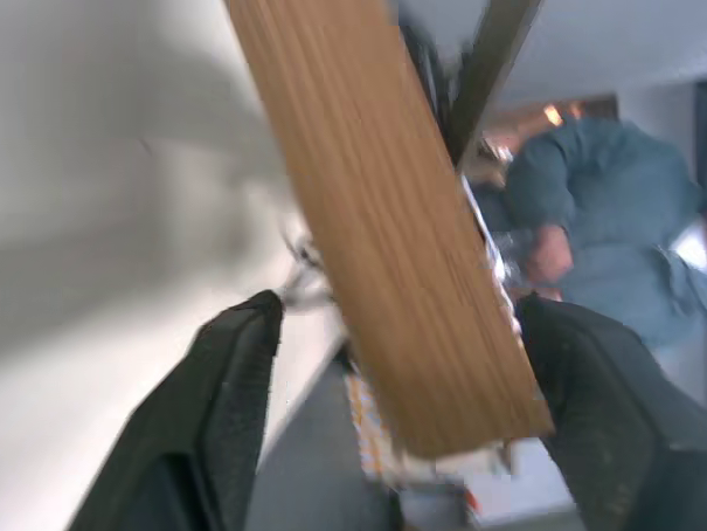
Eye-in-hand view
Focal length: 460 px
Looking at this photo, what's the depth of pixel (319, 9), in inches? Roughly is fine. 4 inches.
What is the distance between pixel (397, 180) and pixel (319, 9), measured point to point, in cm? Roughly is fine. 4 centimetres.
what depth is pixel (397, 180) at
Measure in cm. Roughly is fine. 9 centimetres.
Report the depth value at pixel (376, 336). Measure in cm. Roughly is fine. 9 centimetres.
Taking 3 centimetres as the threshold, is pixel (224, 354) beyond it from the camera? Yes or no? Yes.
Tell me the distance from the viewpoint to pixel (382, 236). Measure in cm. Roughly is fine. 9 centimetres.
